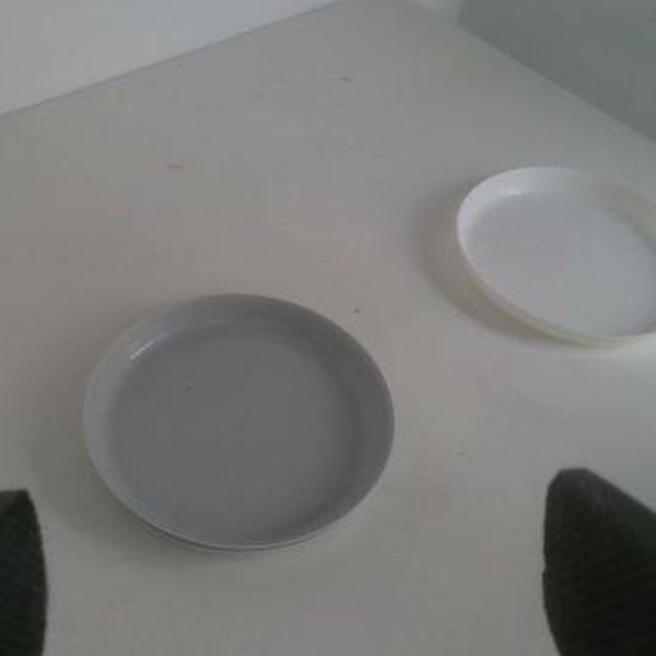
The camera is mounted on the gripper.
The left-right offset of the grey bowl at pixel (235,420) with respect to the end effector is 0.026 metres left.
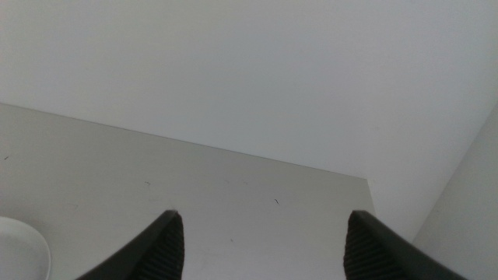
The left-right offset of the white bowl at pixel (19,245) with respect to the end effector is 0.280 metres left.
